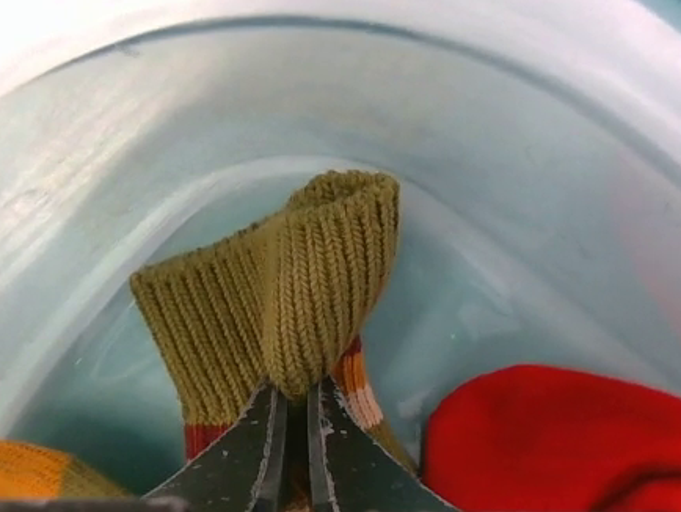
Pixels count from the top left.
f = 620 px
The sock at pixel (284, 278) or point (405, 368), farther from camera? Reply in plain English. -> Of the sock at pixel (284, 278) and point (405, 368), the one with the larger depth is point (405, 368).
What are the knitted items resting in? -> A smooth, pale blue-green basin
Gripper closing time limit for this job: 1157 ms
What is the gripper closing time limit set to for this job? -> 1157 ms
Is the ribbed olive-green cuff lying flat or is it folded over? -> The ribbed olive-green cuff is folded over.
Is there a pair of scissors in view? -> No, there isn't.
